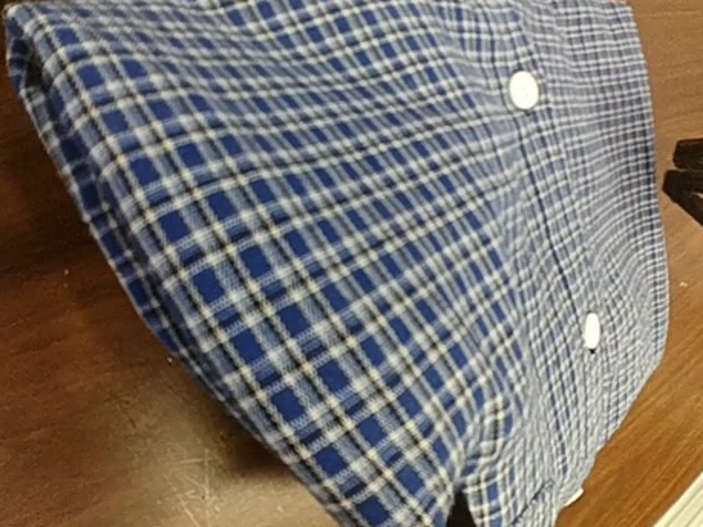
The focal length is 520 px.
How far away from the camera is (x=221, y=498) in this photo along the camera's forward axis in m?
0.190

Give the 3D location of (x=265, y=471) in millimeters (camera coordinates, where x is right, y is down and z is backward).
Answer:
(-36, 84, -197)

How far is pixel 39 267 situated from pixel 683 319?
0.371 metres

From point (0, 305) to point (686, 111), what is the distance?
1.315 ft

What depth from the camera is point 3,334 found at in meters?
0.155

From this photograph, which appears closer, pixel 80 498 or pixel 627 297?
pixel 80 498

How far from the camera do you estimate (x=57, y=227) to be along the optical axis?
161 millimetres

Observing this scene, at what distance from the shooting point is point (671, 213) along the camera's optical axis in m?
0.289

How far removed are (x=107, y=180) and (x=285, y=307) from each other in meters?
0.034

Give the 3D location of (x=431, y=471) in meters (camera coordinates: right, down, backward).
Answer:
(0.012, 0.033, -0.077)

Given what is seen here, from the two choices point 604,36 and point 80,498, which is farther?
point 604,36

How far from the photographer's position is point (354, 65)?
0.382 feet

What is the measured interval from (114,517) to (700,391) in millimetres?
392

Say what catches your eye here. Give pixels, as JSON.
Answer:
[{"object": "checked shirt", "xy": [343, 209]}]

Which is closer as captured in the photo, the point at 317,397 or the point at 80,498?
the point at 317,397

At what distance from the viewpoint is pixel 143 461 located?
0.178 meters

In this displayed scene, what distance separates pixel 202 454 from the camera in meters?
0.187

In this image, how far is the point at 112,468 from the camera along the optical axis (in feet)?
0.568
